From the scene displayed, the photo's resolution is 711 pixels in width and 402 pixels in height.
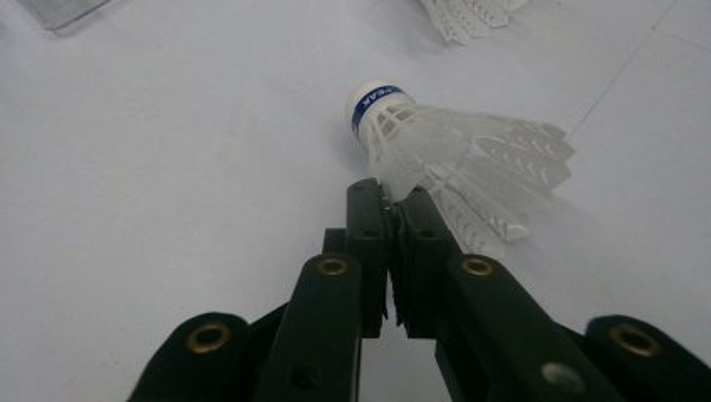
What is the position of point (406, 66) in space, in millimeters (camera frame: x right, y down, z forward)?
(25, -65, 173)

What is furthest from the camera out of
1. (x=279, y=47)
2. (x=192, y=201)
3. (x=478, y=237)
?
(x=279, y=47)

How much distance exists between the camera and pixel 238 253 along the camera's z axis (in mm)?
136

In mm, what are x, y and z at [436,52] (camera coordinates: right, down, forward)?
(40, -73, 176)

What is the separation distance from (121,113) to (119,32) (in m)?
0.058

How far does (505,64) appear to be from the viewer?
0.171 metres

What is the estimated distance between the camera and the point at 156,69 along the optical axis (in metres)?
0.183

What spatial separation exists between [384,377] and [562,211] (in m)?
0.088

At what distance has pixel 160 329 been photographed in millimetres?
126

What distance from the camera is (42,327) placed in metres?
0.129

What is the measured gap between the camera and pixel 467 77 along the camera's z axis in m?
0.168

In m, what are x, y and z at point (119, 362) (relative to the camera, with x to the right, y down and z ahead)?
(-0.079, 0.054, 0.122)

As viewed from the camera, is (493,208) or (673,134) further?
(673,134)

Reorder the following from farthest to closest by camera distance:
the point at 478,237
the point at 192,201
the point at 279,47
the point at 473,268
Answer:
the point at 279,47 > the point at 192,201 > the point at 478,237 > the point at 473,268

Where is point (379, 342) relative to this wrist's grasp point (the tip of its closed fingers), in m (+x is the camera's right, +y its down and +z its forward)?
(-0.001, 0.038, 0.007)

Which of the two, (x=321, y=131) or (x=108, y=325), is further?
(x=321, y=131)

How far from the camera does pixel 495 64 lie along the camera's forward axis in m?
0.171

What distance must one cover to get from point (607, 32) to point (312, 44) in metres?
0.145

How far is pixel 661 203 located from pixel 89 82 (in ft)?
0.854

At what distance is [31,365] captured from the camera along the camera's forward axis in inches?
4.86

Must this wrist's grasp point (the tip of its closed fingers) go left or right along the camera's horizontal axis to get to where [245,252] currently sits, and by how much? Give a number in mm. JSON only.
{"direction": "left", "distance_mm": 50}

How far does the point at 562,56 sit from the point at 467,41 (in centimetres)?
4.5

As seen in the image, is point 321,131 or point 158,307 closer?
point 158,307

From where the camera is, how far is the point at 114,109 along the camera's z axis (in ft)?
0.567

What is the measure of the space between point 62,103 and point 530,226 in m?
0.217

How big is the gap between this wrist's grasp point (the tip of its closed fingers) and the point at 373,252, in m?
0.032

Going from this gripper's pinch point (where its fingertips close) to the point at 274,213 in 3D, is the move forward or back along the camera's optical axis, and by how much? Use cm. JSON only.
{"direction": "forward", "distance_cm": 3.1}
